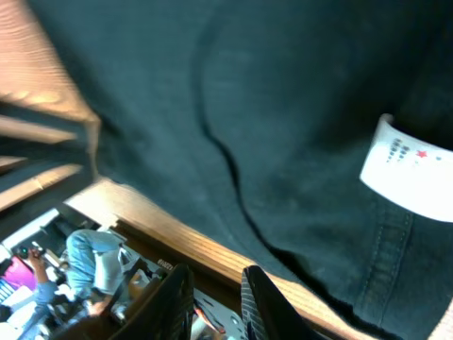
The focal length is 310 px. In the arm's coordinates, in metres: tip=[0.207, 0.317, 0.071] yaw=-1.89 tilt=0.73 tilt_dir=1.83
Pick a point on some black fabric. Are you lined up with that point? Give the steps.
Black fabric: pixel (241, 90)
Spot straight below the gripper: (320, 146)
Offset right in the picture ~ -0.045 m
Offset up in the picture ~ 0.011 m
Picture right, in the arm's axes = (cos(yaw), sin(yaw)) = (cos(-1.89), sin(-1.89)) = (-0.314, -0.949)
Picture up, in the arm's axes = (-sin(yaw), cos(yaw)) = (0.949, -0.314)
Move = offset right * picture right + offset up * picture up = -0.045 * (-0.314, -0.949) + 0.011 * (0.949, -0.314) = (0.025, 0.039) m
New position = tip + move = (0.207, 0.317) + (0.025, 0.039) = (0.232, 0.356) m
Distance to move = sqrt(0.025**2 + 0.039**2) = 0.046 m
Lined up (within 0.02 m)? 0.046 >= 0.02, so no
